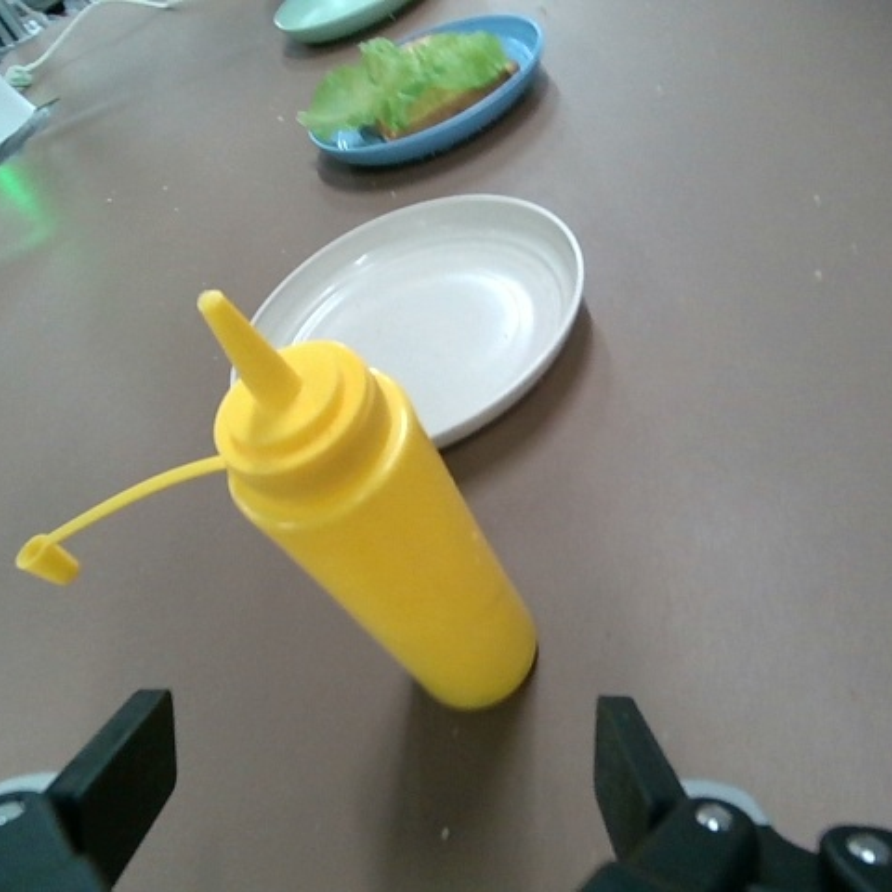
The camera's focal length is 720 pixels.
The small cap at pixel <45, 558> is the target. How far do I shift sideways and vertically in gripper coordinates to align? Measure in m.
Aligning the claw with the small cap at pixel <45, 558> in the gripper's frame takes 0.087 m left and 0.031 m up.
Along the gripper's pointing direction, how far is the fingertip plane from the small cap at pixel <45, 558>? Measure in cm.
Approx. 1.8 cm.
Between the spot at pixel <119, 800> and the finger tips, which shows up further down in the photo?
The spot at pixel <119, 800> is further down in the photo.
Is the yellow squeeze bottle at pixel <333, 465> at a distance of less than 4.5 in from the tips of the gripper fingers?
yes
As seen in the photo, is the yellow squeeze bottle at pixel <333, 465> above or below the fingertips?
The yellow squeeze bottle at pixel <333, 465> appears above the fingertips in the photo.
